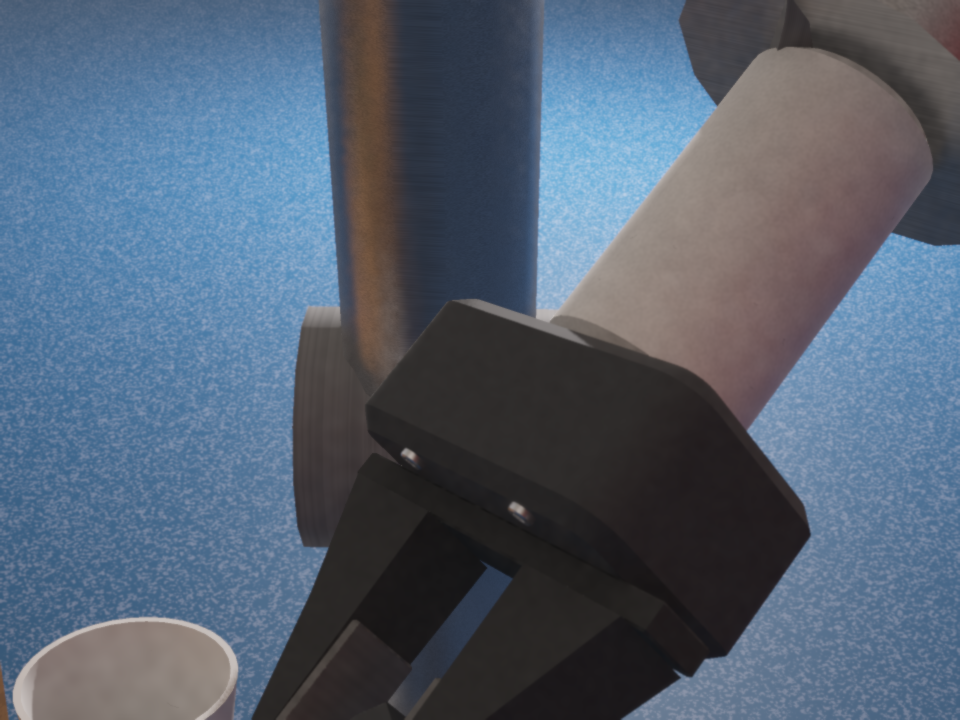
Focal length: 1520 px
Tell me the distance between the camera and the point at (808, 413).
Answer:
It's about 1083 millimeters away.
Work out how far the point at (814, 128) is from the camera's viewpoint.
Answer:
The depth is 282 millimeters.
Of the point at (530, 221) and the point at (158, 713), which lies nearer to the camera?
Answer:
The point at (530, 221) is nearer.
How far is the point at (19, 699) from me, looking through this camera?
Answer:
Maybe 610 millimeters.
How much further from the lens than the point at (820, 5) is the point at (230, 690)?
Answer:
I'd say 335 millimeters.
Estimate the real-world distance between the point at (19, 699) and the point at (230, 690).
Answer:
About 84 millimeters, straight-line.
